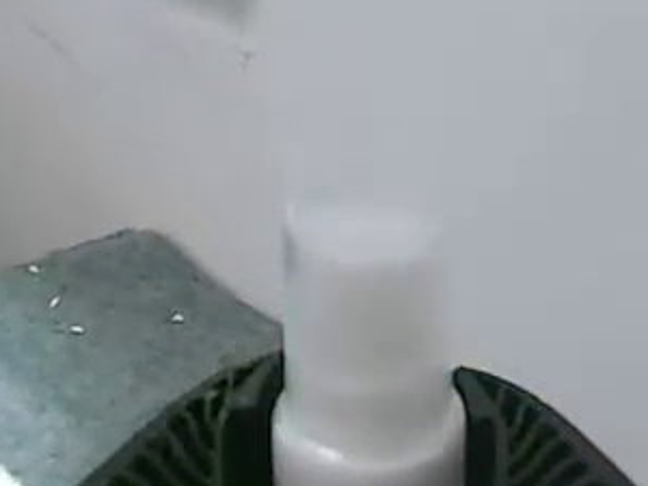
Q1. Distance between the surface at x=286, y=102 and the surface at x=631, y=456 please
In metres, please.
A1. 0.327 m

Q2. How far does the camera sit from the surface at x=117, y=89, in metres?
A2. 0.823 m

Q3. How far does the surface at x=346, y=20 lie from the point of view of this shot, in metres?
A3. 0.619 m

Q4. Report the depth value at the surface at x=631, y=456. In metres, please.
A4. 0.559 m

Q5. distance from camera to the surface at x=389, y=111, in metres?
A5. 0.615 m

